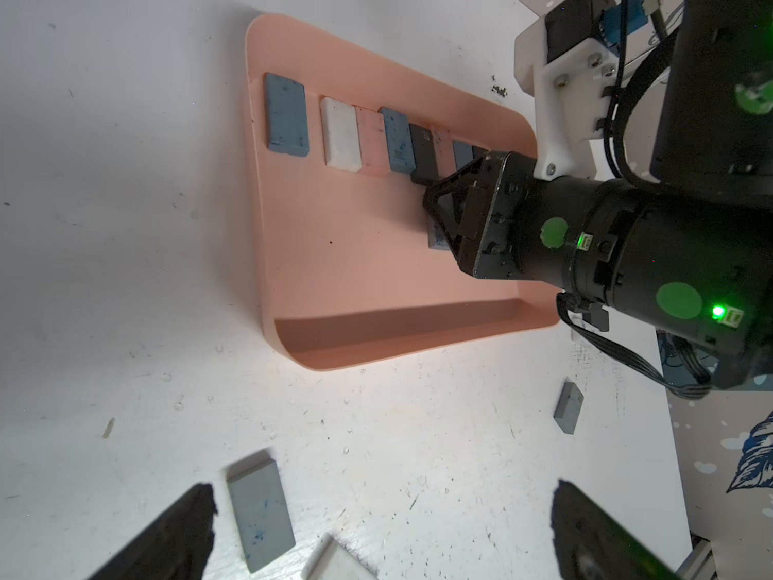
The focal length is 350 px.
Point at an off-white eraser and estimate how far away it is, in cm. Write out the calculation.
Pixel: (339, 125)
Opposite edges: (337, 100), (344, 170)
Apparent size = sqrt((344 - 337)^2 + (170 - 100)^2) = 70 px
Real size: about 4.6 cm
Distance from the camera = focal length * real size / apparent size = 350 * 4.6 / 70 = 23.0 cm
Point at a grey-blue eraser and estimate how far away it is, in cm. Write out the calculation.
Pixel: (288, 138)
Opposite edges: (285, 78), (288, 154)
Apparent size = sqrt((288 - 285)^2 + (154 - 78)^2) = 76 px
Real size: about 4.7 cm
Distance from the camera = focal length * real size / apparent size = 350 * 4.7 / 76 = 21.6 cm
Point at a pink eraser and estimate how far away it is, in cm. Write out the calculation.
Pixel: (370, 119)
Opposite edges: (371, 110), (375, 175)
Apparent size = sqrt((375 - 371)^2 + (175 - 110)^2) = 65 px
Real size: about 4.7 cm
Distance from the camera = focal length * real size / apparent size = 350 * 4.7 / 65 = 25.3 cm
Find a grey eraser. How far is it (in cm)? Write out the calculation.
Pixel: (569, 402)
Opposite edges: (561, 429), (575, 385)
Apparent size = sqrt((575 - 561)^2 + (429 - 385)^2) = 46 px
Real size: about 4.7 cm
Distance from the camera = focal length * real size / apparent size = 350 * 4.7 / 46 = 35.8 cm
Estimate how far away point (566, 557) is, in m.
0.088
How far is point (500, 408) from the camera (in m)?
0.312
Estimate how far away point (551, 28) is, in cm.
18.9
